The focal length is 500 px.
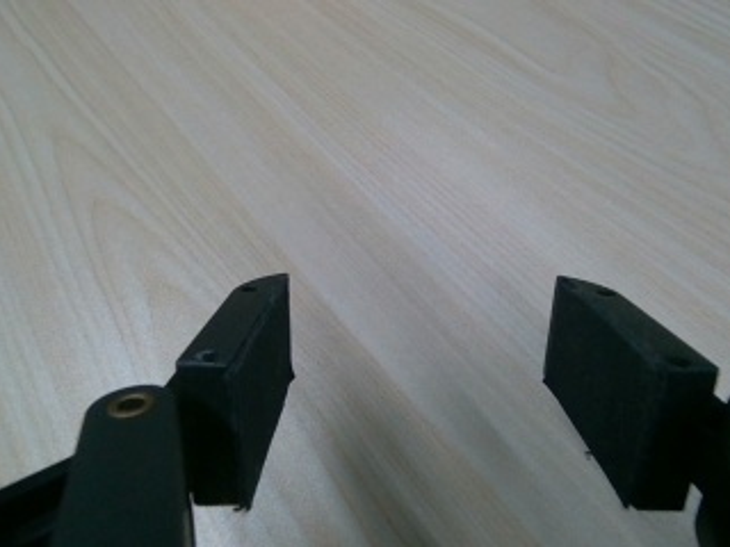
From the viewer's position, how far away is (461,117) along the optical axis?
0.577 feet

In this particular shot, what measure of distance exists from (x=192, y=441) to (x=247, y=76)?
0.532 feet

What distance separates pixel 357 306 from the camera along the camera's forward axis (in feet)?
0.465

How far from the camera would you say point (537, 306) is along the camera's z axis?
138mm

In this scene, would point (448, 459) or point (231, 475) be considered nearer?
point (231, 475)

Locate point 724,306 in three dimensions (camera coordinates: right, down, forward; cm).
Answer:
(9.9, 0.9, 13.4)

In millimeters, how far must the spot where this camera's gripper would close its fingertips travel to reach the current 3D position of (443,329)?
28

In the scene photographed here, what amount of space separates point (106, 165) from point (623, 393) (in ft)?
0.577

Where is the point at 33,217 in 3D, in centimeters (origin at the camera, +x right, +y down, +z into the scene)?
(-11.1, -1.9, 16.7)

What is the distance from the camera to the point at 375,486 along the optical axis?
0.387 ft

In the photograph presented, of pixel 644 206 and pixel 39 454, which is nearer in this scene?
pixel 39 454

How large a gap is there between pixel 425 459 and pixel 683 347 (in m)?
0.069

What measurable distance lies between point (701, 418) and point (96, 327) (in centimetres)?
14.6

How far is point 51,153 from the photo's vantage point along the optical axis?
18.1 cm

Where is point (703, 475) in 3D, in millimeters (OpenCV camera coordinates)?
(44, 26, 63)

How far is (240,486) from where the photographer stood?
0.072m

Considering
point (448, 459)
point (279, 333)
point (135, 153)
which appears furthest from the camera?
point (135, 153)

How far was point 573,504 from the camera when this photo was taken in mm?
113

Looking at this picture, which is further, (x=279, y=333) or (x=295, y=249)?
(x=295, y=249)

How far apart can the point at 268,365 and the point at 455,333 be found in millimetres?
66

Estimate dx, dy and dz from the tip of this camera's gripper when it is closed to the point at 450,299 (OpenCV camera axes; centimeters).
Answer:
(1.4, 0.1, 2.9)

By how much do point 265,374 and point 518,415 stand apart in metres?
0.071

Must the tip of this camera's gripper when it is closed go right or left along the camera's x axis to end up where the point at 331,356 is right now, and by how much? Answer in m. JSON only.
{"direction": "left", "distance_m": 0.019}

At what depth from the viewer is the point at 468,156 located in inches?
6.57

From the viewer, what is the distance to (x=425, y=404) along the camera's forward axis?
12.7 centimetres

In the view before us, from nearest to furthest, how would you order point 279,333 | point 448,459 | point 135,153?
1. point 279,333
2. point 448,459
3. point 135,153

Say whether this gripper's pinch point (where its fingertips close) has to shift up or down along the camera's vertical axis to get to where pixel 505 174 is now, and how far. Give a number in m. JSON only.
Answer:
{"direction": "up", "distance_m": 0.039}
